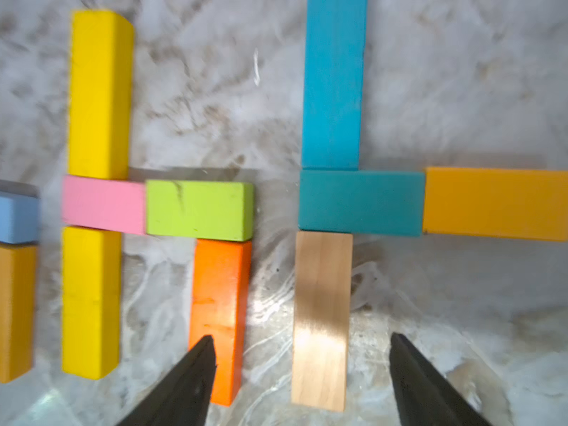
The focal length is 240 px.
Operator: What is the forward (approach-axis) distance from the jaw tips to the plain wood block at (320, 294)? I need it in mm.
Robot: 31 millimetres
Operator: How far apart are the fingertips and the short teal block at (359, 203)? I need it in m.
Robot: 0.065 metres
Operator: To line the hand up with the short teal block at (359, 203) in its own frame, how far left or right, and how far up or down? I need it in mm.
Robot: right: 26 millimetres, up: 39 millimetres
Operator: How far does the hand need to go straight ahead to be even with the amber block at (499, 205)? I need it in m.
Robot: 0.036 metres
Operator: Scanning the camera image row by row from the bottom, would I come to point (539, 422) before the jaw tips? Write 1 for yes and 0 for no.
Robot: 1
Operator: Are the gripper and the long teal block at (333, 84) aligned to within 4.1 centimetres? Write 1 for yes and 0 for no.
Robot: 0
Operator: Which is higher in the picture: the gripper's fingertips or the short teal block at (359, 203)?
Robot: the short teal block at (359, 203)
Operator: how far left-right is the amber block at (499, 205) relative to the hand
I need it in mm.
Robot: right: 87 millimetres
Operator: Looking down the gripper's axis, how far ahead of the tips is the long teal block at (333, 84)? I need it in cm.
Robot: 6.8 centimetres
